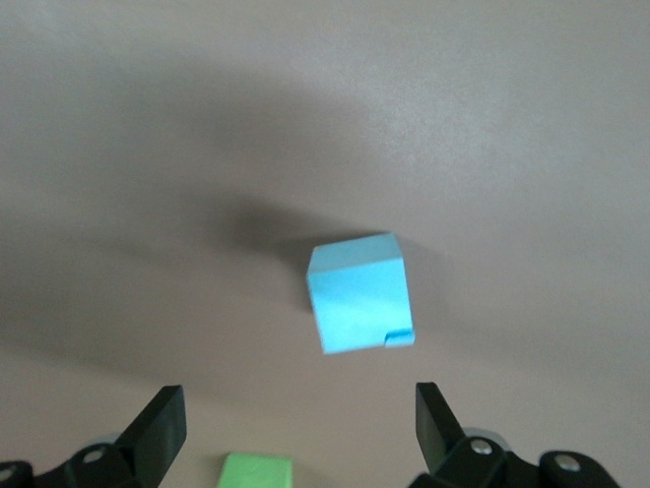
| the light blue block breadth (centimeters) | 6 |
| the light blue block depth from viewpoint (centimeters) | 25 |
